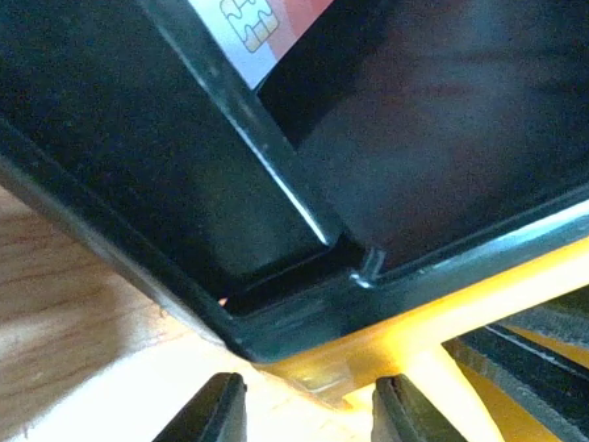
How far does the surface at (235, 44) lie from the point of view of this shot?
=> 0.093 m
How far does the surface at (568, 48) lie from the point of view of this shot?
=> 0.083 m
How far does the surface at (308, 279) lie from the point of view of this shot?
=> 0.073 m
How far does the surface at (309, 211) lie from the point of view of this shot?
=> 0.071 m
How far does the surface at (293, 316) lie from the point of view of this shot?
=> 0.073 m
